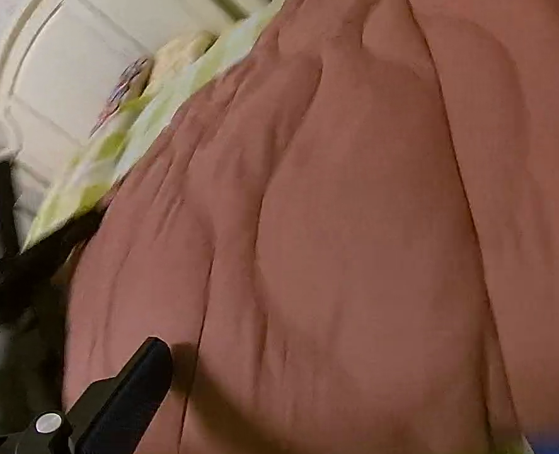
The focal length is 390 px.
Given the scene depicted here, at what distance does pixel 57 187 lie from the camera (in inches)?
25.09

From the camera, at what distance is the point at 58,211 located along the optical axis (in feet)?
1.879

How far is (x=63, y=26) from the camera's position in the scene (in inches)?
46.68

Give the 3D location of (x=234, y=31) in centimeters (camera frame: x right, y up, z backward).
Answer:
(-7.0, 27.5, -50.9)

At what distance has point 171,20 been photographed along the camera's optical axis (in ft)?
3.891

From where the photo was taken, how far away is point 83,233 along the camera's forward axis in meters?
0.281

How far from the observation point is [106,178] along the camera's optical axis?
1.914 feet

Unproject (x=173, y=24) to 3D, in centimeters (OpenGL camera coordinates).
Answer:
(-38.1, 68.7, -119.5)

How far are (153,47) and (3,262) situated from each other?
49.31 inches

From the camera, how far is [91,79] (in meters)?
1.388

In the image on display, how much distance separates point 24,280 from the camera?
254 millimetres

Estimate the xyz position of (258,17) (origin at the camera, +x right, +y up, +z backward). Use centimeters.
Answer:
(-3.6, 27.9, -47.5)

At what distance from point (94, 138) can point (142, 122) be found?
0.123m

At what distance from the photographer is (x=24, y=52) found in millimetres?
1256
